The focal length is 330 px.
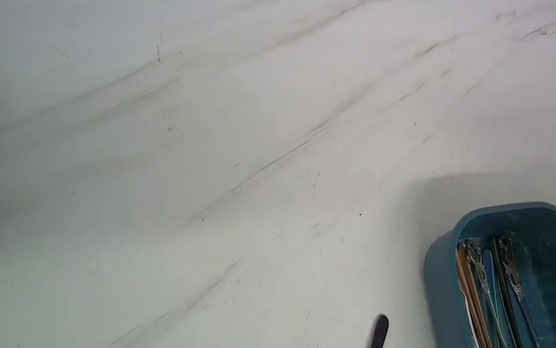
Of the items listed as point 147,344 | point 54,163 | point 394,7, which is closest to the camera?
point 147,344

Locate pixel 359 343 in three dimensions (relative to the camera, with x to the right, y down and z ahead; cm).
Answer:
(7.0, 13.5, 26.8)

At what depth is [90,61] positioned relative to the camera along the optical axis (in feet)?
1.036

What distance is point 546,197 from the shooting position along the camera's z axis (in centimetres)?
35.0

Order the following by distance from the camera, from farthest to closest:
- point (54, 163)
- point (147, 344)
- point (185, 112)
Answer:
point (185, 112) > point (54, 163) > point (147, 344)

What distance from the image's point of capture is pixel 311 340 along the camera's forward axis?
265 mm

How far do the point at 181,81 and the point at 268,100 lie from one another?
0.250 feet

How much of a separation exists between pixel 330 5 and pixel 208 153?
21.7 centimetres

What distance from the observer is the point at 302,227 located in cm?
29.5

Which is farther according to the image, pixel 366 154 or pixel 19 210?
pixel 366 154

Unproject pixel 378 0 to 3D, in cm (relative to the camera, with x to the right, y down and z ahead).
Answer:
(12.6, -19.9, 40.2)

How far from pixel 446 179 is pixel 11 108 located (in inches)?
14.92

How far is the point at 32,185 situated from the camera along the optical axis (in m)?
0.278

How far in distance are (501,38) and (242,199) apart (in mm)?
417

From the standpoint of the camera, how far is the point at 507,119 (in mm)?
379

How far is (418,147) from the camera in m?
0.342

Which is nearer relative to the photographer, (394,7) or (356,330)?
(356,330)

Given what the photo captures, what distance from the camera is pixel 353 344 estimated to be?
0.267 metres

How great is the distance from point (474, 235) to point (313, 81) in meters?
0.222

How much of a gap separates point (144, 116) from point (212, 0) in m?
0.134

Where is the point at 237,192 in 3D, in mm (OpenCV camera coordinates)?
(-31, 16, 297)

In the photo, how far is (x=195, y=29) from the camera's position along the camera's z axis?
343 millimetres

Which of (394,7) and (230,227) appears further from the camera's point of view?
(394,7)
